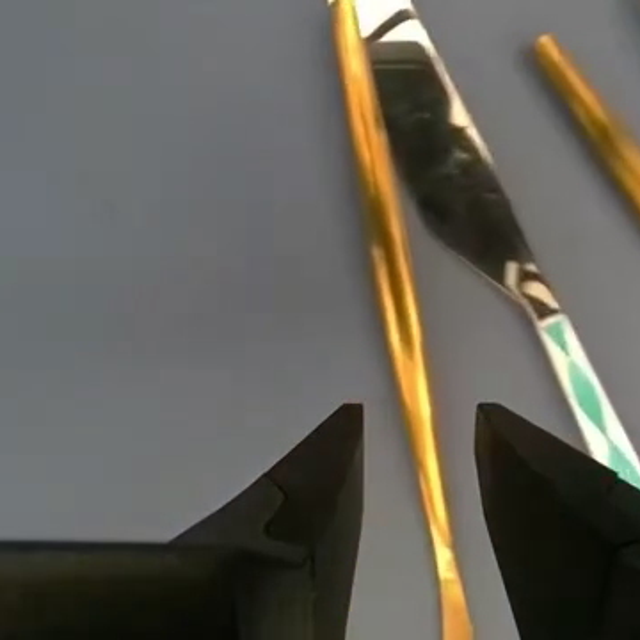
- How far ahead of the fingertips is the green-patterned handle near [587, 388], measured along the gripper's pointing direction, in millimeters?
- 40 mm
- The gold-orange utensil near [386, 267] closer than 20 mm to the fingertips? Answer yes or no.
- no
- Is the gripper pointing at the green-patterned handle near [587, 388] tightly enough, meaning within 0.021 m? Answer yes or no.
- no
